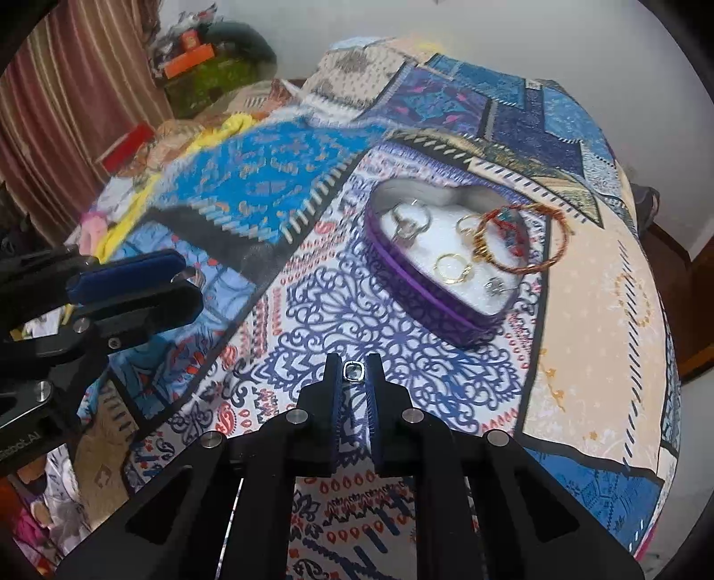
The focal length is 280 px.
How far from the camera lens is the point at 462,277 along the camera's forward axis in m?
0.130

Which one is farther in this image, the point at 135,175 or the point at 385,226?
the point at 135,175

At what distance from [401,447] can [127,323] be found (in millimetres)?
96

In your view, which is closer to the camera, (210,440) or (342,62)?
(210,440)

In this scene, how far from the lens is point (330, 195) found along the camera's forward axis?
204 millimetres

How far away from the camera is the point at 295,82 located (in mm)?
755

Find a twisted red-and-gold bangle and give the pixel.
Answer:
(522, 241)

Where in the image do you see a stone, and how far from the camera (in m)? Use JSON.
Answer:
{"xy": [408, 219], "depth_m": 0.143}

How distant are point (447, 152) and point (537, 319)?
171mm

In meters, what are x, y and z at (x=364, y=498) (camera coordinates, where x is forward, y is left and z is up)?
(0.093, -0.007, -0.086)

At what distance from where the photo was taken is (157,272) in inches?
3.94

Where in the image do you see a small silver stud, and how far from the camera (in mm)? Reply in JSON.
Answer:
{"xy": [496, 286], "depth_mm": 125}

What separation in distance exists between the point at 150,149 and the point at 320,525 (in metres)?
1.064

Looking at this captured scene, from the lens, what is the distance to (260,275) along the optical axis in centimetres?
17.0

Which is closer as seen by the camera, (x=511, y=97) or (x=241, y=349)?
(x=241, y=349)

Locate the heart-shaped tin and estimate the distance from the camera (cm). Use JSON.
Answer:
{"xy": [424, 304], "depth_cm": 12.8}

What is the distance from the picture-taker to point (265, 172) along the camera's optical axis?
0.761ft

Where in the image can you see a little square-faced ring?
[353,371]

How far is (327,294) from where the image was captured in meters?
0.151

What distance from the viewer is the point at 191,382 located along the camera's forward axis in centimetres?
13.8

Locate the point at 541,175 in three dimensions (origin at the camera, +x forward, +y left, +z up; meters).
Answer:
(0.211, -0.197, 0.122)

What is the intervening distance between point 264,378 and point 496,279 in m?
0.127
